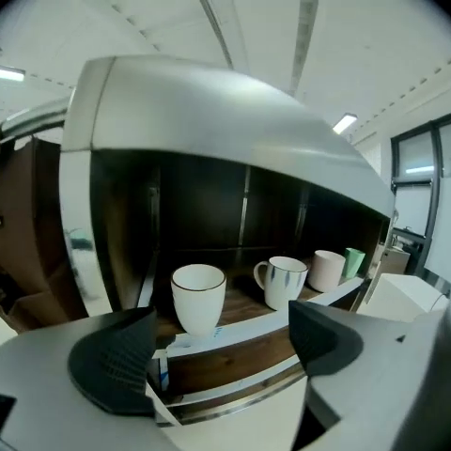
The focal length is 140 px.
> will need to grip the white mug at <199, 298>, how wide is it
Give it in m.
About 0.071 m across.
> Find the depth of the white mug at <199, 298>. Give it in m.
Roughly 0.174 m.
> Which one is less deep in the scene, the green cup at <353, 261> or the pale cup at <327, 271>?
I'd say the pale cup.
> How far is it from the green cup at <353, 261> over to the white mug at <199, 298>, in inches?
Approximately 20.1 in.
